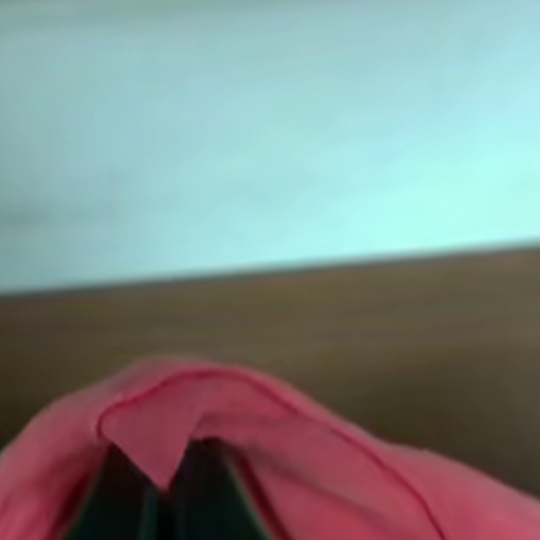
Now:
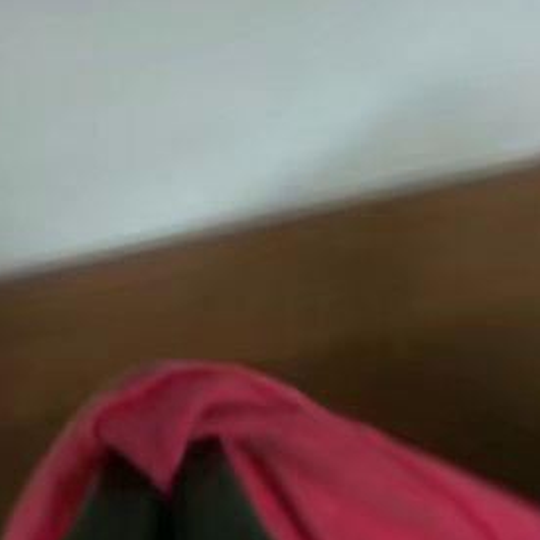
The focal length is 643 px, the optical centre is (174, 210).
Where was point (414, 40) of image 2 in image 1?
[490, 104]
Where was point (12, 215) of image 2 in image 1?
[156, 215]
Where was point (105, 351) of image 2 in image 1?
[214, 336]
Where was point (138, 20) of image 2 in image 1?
[281, 67]
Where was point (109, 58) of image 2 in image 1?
[255, 94]
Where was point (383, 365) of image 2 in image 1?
[449, 372]
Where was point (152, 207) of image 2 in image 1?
[265, 224]
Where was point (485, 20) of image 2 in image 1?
out of view
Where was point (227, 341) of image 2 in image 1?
[316, 339]
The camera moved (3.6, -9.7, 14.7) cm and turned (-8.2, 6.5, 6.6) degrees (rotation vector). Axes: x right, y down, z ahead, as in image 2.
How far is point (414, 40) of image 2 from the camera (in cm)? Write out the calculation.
Match in image 1: (490, 104)
Lens distortion: small
Without the rotation = (490, 104) rotated by (8.2, -6.5, -6.6) degrees = (395, -18)
Parallax in y = -18 − 40 = -58 px
Pixels from centre = -18 − 210 = -228 px
Depth = (focal length × move down − pixels from centre × move ahead) / parallax = (643 × (-9.7) − (-228) × 14.7) / (-58) = (-6237.1 − (-3351.6)) / (-58) = -2885.5 / (-58) = 49.8 cm
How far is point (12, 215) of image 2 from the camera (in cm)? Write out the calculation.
Match in image 1: (156, 215)
Lens distortion: small
Without the rotation = (156, 215) rotated by (8.2, -6.5, -6.6) degrees = (77, 128)
Parallax in y = 128 − 215 = -87 px
Pixels from centre = 128 − 210 = -82 px
Depth = (focal length × move down − pixels from centre × move ahead) / parallax = (643 × (-9.7) − (-82) × 14.7) / (-87) = (-6237.1 − (-1205.4)) / (-87) = -5031.7 / (-87) = 57.8 cm
